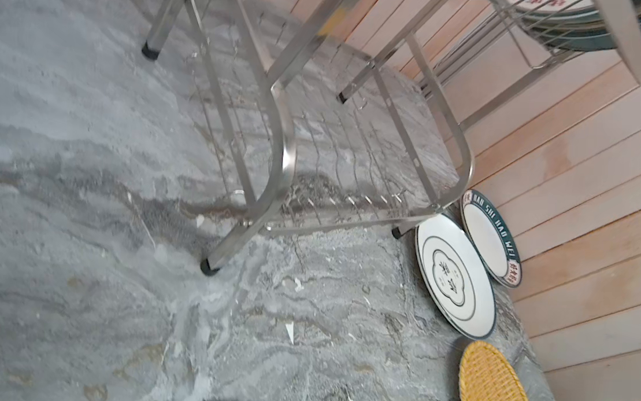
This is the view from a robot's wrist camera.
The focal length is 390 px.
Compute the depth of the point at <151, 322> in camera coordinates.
Around 300 mm.
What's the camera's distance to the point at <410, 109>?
About 817 mm from the camera.
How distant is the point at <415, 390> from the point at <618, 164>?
The distance is about 569 mm.
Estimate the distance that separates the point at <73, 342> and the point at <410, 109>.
Roughly 710 mm in a straight line.
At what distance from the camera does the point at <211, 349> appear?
I'd say 319 mm.
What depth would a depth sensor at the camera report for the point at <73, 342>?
Roughly 262 mm from the viewpoint.
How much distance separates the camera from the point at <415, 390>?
It's about 448 mm away.
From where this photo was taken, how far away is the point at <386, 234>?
I'd say 558 mm.
